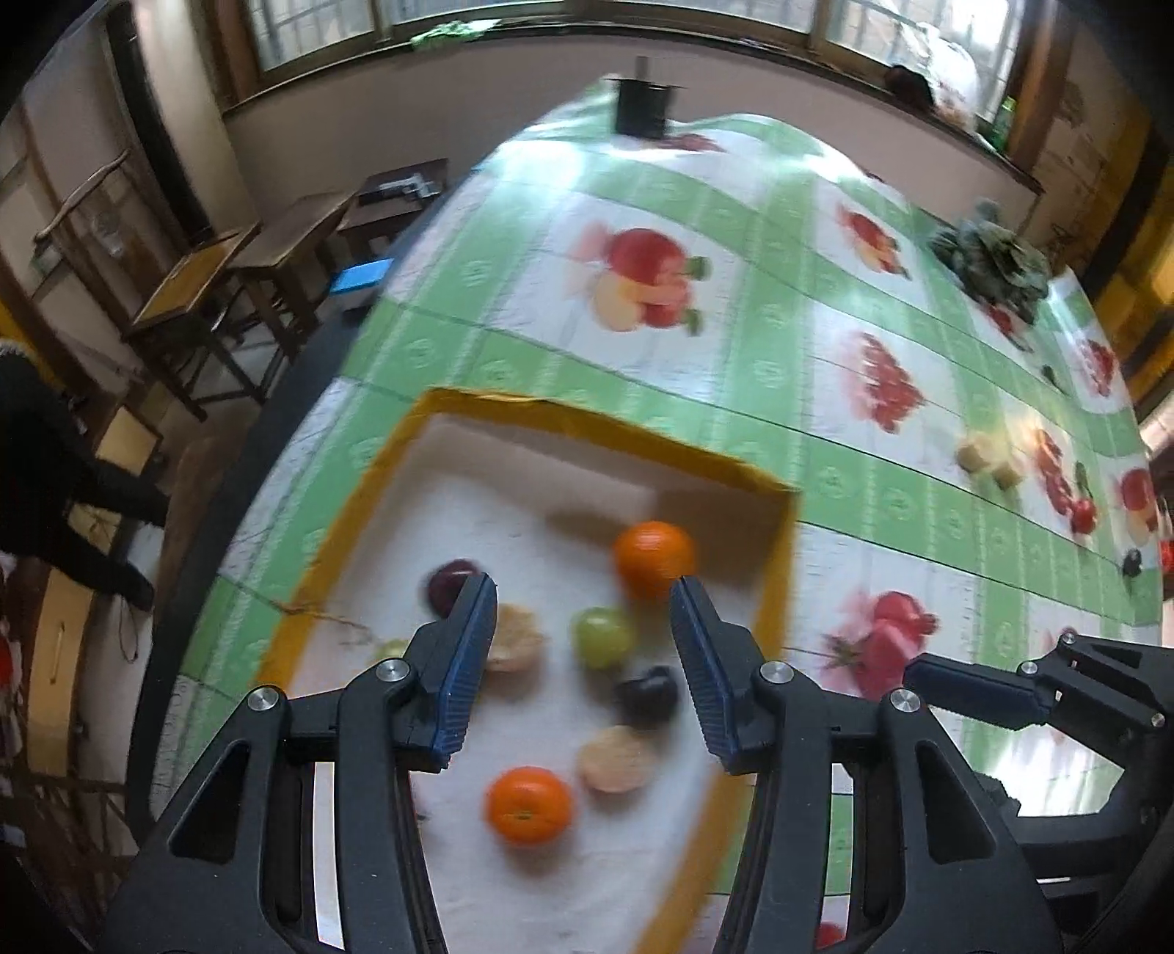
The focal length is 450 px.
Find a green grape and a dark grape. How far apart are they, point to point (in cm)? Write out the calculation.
Green grape: pixel (602, 635), depth ≈ 17.7 cm
Dark grape: pixel (646, 694), depth ≈ 16.5 cm
Offset across the image ≈ 2.8 cm
Depth offset = 17.7 - 16.5 = 1.2 cm
Straight-line distance = √(offset across the image² + depth offset²) = √(2.8² + 1.2²) = 3.0 cm
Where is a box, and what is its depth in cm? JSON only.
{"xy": [588, 419], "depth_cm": 19.7}
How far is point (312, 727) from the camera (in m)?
0.064
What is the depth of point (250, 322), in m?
1.373
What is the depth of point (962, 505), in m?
0.222
